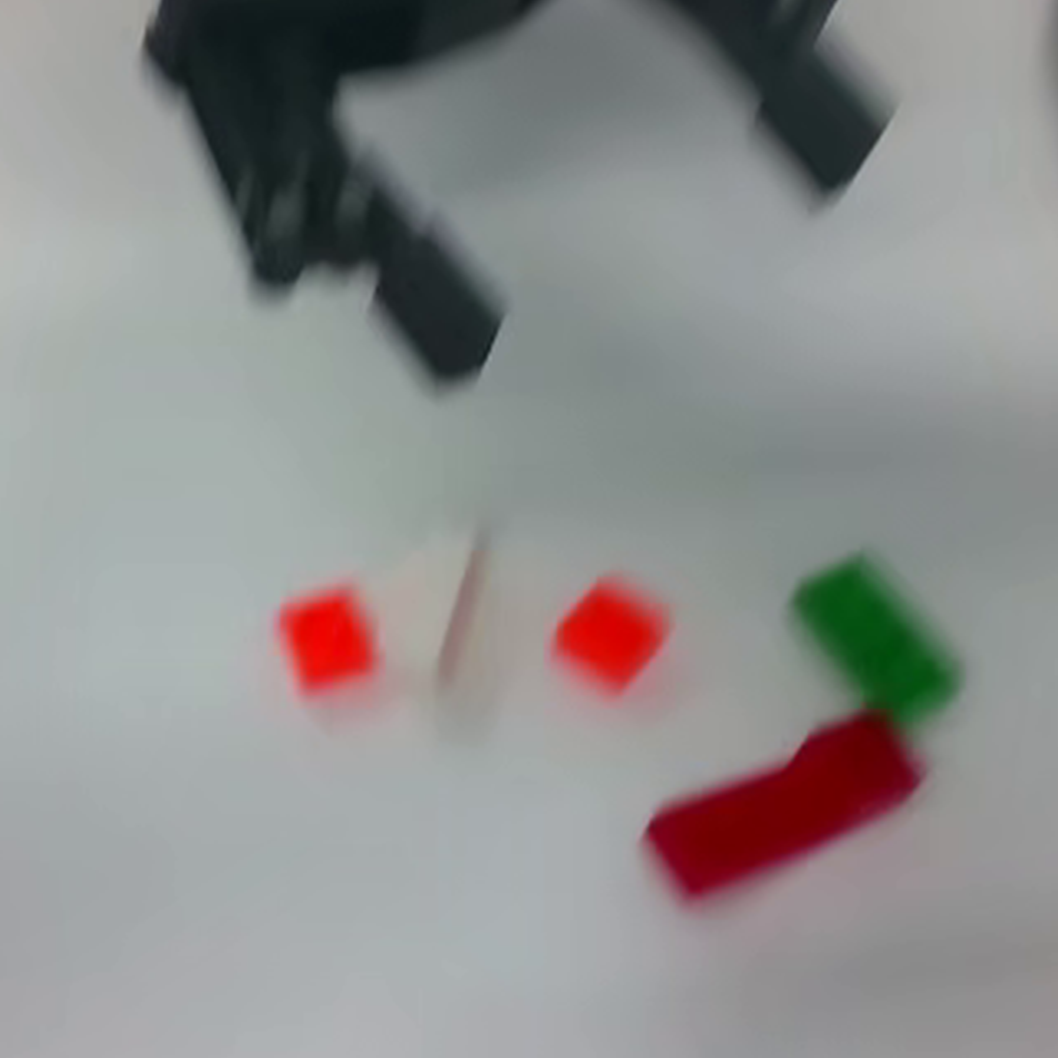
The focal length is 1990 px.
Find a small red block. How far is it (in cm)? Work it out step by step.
Location: (614, 631)
Edge pixels: (582, 670), (642, 596)
Size in the image = √((642 − 582)² + (670 − 596)²) = 95 px
True size ≈ 1.9 cm
Distance = focal length × true size ÷ size in the image = 1990 × 1.9 ÷ 95 = 39.8 cm
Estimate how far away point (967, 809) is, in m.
0.365
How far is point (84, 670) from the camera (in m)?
0.401
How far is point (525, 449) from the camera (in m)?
0.420
